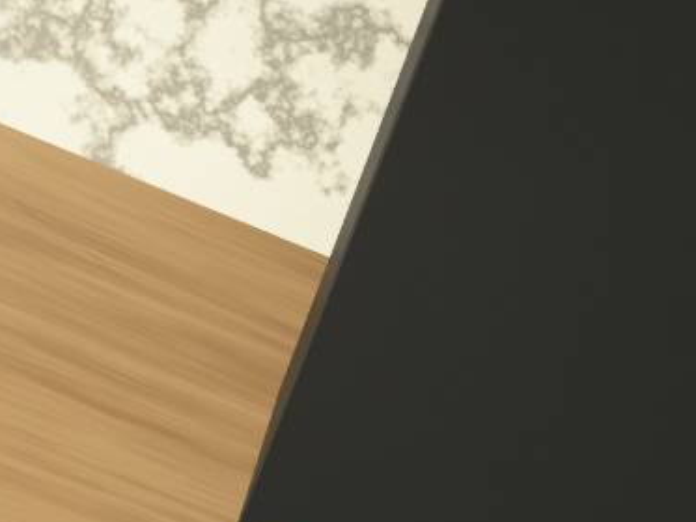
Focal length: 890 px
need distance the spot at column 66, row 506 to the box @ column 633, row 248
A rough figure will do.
30 cm.
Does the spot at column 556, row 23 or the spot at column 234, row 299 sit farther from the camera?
The spot at column 234, row 299.
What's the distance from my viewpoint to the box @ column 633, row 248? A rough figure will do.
24 cm.
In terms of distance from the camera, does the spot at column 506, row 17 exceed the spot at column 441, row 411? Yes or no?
No.
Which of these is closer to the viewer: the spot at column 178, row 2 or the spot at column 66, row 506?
The spot at column 178, row 2.
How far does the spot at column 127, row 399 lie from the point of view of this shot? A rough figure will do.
38 cm.
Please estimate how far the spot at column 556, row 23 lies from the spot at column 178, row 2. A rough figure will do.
14 cm.
